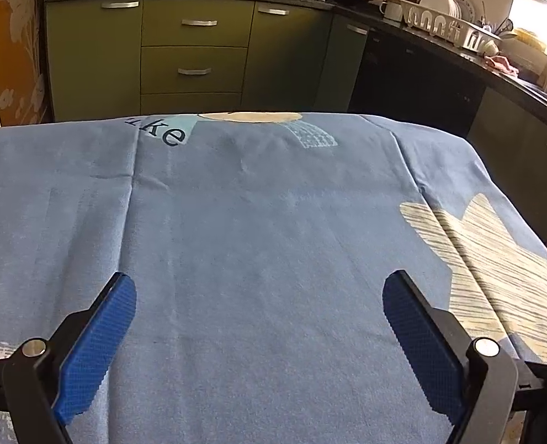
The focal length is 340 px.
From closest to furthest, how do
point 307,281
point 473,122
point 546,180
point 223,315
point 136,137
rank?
point 223,315
point 307,281
point 136,137
point 546,180
point 473,122

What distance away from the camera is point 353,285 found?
0.724ft

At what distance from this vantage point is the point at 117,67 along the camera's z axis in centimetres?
116.7

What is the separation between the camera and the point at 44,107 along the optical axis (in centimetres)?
110.0

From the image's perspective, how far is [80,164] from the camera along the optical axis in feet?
0.797

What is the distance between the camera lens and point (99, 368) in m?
0.080

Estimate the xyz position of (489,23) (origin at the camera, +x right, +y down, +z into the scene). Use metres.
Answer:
(1.001, -0.855, 1.109)

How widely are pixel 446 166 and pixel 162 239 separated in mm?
316

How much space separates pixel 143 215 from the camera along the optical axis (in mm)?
230

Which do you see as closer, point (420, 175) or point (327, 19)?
point (420, 175)

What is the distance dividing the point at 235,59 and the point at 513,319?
4.677 feet

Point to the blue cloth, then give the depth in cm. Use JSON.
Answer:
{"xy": [248, 222], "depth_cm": 24.7}

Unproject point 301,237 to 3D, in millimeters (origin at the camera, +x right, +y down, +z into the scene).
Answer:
(20, 12, 246)

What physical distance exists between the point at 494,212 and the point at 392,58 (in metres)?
1.006

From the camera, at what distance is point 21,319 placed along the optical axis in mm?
149

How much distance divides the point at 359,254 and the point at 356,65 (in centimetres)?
128.7

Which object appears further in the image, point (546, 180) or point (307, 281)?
point (546, 180)

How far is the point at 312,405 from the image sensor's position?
15.6 centimetres
